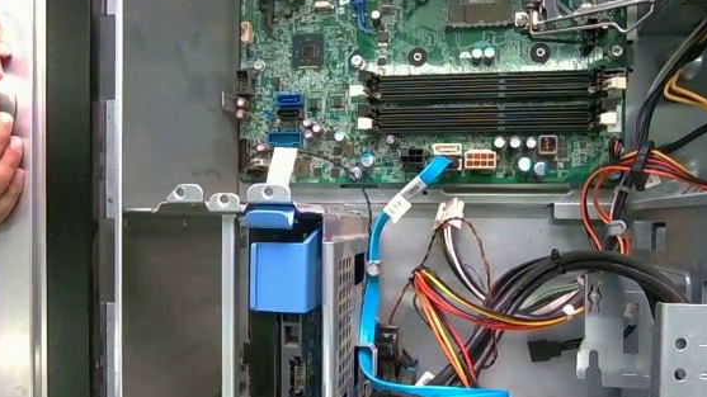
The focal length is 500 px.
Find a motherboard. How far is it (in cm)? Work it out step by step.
Location: (395, 52)
Edges: (241, 52), (626, 52)
Size in pixels = 626 - 241 = 385 px
Actual size: about 24.3 cm
Distance = focal length * actual size / size in pixels = 500 * 24.3 / 385 = 31.6 cm
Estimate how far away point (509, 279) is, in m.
0.284
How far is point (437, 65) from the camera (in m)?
0.316
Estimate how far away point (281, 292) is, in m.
0.188
